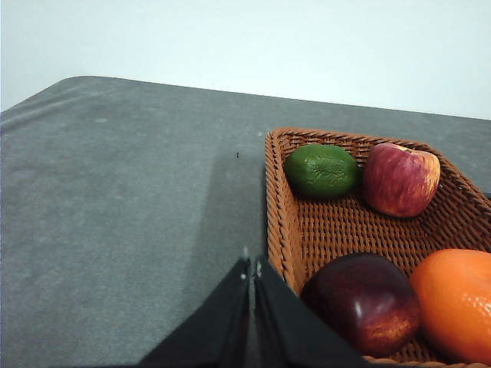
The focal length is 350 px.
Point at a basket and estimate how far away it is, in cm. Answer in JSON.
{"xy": [304, 241], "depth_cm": 31.6}
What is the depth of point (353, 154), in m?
0.411
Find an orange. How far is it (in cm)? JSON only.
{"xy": [450, 281], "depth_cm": 21.7}
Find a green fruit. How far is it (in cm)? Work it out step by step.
Location: (321, 172)
Opposite edges: (321, 145), (321, 198)
Apparent span = 198 - 145 = 53 px
Real span ≈ 5.6 cm
Depth = focal length * real span / apparent span = 350 * 5.6 / 53 = 37.0 cm
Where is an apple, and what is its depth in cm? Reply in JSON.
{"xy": [360, 294], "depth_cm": 19.6}
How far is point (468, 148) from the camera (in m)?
0.592
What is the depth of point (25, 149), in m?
0.424
